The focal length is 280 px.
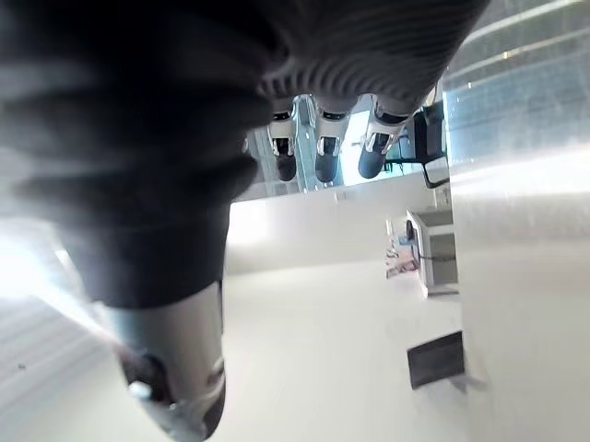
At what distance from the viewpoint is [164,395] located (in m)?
0.07

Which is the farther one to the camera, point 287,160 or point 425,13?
point 287,160

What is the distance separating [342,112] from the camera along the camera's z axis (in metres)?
0.12

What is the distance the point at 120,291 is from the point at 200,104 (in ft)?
0.14

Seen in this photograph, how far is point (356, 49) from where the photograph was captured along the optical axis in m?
0.07

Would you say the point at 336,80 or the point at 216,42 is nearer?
the point at 216,42

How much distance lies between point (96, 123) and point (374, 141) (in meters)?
0.14

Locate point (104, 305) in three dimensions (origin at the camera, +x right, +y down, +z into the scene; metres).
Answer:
(-0.042, 0.017, 0.064)

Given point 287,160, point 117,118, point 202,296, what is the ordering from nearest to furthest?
point 117,118, point 202,296, point 287,160

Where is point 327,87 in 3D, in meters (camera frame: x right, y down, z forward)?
(0.012, -0.042, 0.082)

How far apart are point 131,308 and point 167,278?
1.2 cm

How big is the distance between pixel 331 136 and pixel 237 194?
4.47 inches

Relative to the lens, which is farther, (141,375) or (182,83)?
(141,375)

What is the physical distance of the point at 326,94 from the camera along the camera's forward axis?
0.09m

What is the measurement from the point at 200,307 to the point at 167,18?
5.8cm

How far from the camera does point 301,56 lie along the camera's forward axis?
0.07m

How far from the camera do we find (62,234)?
5.8 cm

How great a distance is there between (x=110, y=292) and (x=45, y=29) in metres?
0.05

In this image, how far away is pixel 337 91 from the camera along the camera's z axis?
0.276 feet

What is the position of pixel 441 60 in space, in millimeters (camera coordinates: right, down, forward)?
(41, -46, 75)

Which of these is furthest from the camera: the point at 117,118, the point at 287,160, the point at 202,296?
the point at 287,160

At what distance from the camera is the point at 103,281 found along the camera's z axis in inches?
2.39

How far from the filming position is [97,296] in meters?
0.06
